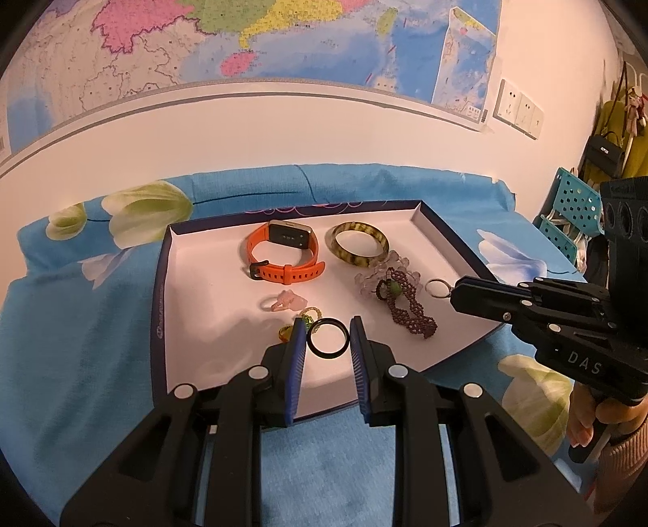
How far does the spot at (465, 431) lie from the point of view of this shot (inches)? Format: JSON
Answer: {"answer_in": 2.1}
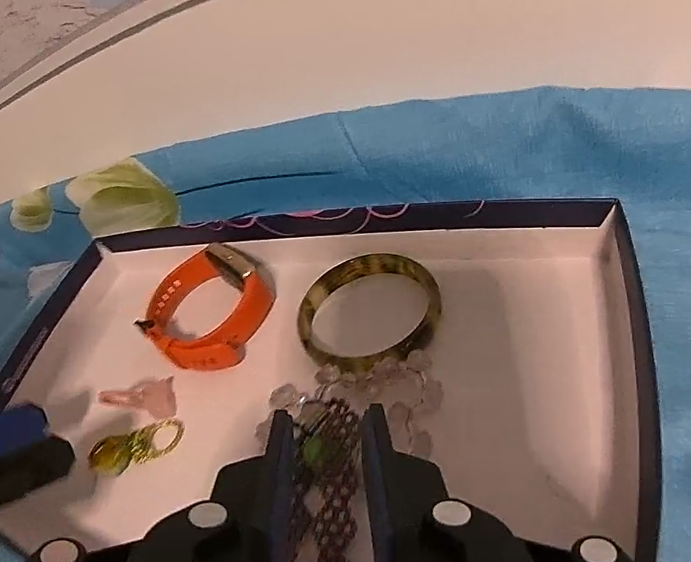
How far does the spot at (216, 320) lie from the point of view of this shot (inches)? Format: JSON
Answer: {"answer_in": 9.2}
